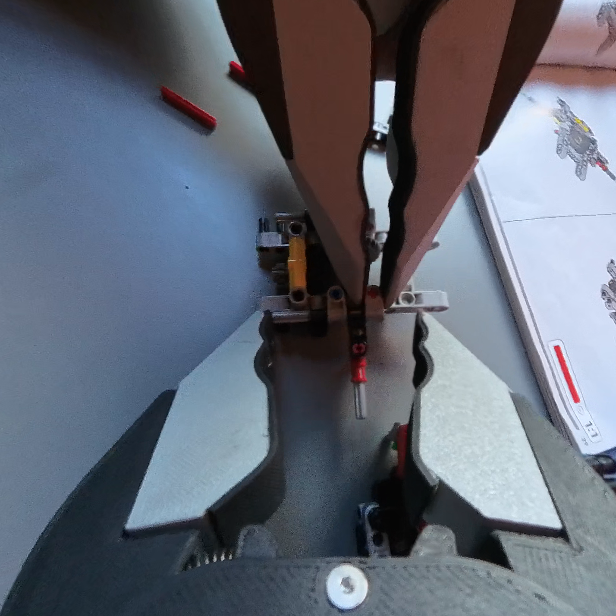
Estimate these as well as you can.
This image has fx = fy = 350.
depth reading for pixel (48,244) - 16.9 centimetres.
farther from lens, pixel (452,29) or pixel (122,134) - Pixel (122,134).
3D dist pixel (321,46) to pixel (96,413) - 14.8 centimetres.
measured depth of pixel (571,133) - 23.3 centimetres.
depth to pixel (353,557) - 13.0 centimetres.
